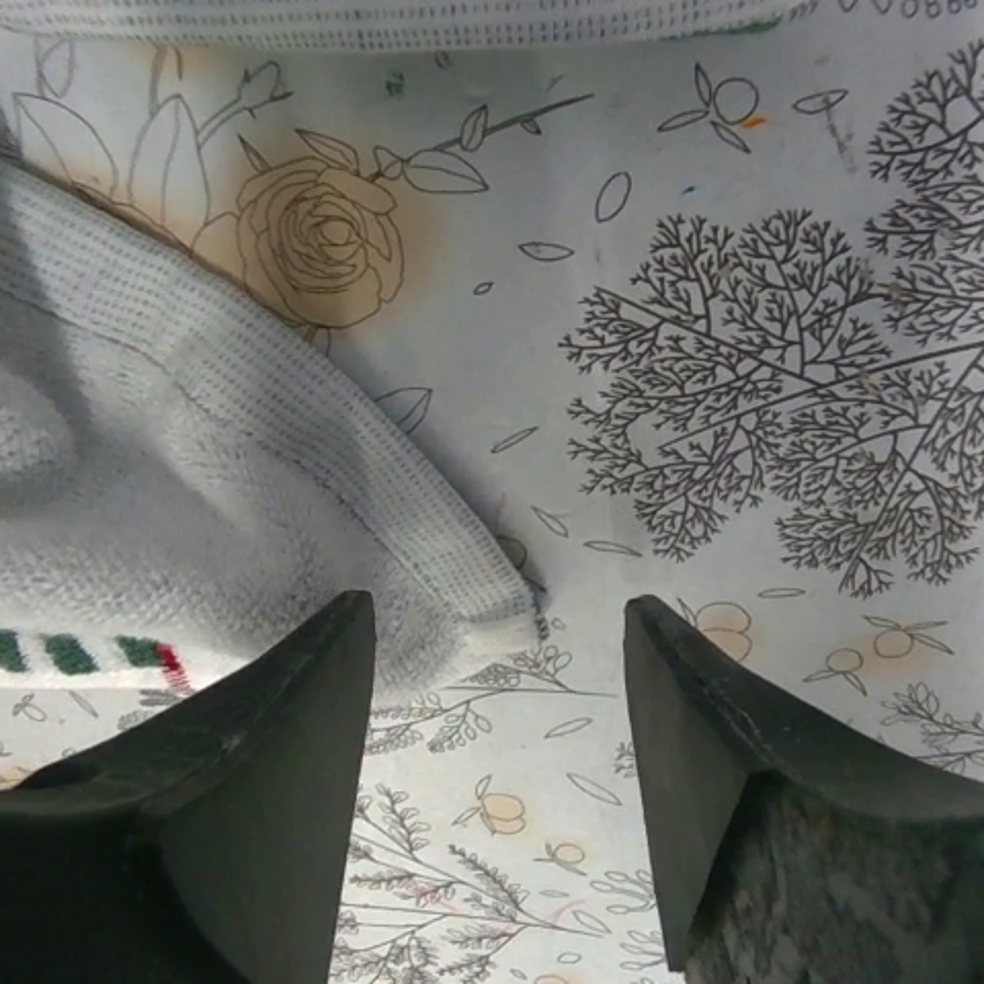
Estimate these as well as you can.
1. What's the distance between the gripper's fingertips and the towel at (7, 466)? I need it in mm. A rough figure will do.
78 mm.
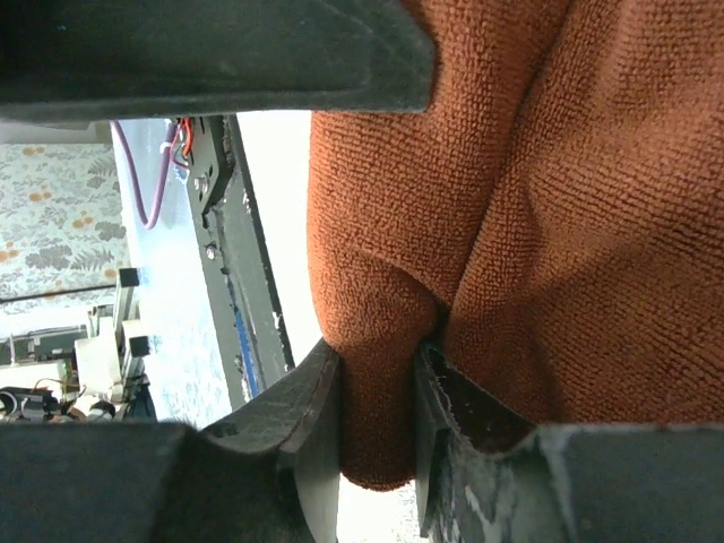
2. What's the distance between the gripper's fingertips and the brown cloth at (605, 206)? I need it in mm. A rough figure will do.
79 mm.
